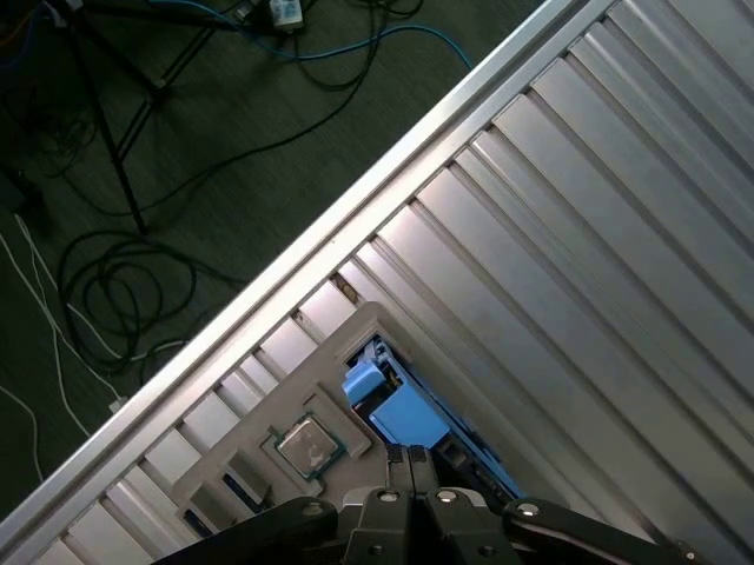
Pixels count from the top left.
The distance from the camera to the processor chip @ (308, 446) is 12.8 in.
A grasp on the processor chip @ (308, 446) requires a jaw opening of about 1.4 in.
